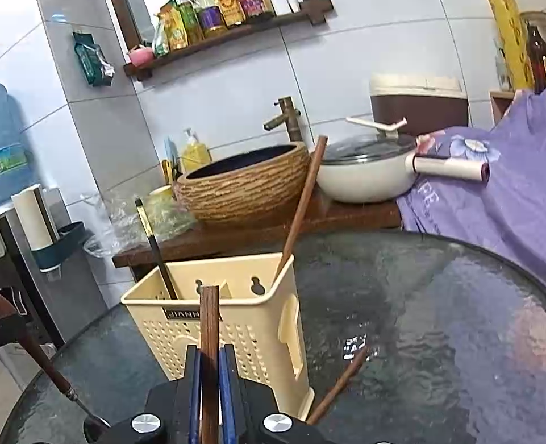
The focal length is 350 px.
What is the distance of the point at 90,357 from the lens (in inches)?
18.35

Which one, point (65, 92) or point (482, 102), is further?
point (482, 102)

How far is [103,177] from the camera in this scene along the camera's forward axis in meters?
0.971

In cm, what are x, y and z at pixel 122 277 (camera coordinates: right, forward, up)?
(-48.1, 103.8, -17.3)

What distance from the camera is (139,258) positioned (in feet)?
3.042

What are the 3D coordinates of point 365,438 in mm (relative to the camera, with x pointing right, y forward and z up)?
(90, 258, -184)

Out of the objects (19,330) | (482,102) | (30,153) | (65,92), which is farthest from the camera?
(482,102)

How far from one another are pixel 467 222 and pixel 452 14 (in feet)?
2.627

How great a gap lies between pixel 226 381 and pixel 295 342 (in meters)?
0.199

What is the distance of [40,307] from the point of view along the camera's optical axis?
81.1cm

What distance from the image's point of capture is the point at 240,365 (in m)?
0.261

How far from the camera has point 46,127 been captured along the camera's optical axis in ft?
2.912

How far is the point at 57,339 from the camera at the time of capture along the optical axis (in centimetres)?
85.0

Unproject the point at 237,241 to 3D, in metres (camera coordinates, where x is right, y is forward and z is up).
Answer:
(-0.087, 0.846, -0.048)

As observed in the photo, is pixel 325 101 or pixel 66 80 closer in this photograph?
pixel 66 80

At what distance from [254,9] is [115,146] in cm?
63.7

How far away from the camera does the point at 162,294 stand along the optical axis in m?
0.324

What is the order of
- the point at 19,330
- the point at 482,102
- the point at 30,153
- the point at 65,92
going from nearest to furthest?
1. the point at 19,330
2. the point at 65,92
3. the point at 30,153
4. the point at 482,102

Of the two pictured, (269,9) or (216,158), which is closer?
(269,9)

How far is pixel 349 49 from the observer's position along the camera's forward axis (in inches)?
41.89

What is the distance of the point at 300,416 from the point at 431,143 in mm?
733

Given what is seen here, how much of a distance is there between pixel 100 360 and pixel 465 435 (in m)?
0.494

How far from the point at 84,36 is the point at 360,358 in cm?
119.1
